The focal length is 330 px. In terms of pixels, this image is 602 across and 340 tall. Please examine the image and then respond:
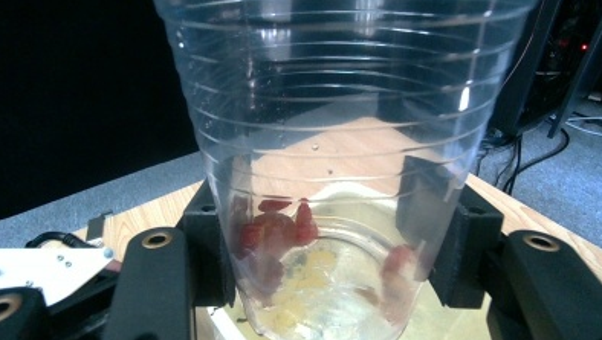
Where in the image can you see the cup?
(336, 99)

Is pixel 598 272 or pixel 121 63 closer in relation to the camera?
pixel 598 272

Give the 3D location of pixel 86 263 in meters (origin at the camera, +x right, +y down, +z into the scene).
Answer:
(-0.152, 0.066, 0.230)

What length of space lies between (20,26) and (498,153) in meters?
1.76

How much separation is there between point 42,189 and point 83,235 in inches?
33.56

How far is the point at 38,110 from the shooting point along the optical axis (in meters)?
0.96

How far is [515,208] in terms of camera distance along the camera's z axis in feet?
1.45

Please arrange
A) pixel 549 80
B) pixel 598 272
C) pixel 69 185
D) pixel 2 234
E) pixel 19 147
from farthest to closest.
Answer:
pixel 549 80, pixel 2 234, pixel 69 185, pixel 19 147, pixel 598 272

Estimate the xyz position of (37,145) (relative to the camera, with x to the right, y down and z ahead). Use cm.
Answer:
(-82.9, -7.7, 101.5)

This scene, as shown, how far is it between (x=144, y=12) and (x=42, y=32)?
272 mm

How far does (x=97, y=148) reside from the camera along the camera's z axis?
111.6 centimetres

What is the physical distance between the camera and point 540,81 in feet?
4.83

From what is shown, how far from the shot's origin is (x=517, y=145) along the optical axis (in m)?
1.51

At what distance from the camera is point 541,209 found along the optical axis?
1.21 meters

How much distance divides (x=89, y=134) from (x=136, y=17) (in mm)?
416

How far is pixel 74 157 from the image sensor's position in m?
1.09

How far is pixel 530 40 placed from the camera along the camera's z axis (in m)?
1.25

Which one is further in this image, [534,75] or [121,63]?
[534,75]
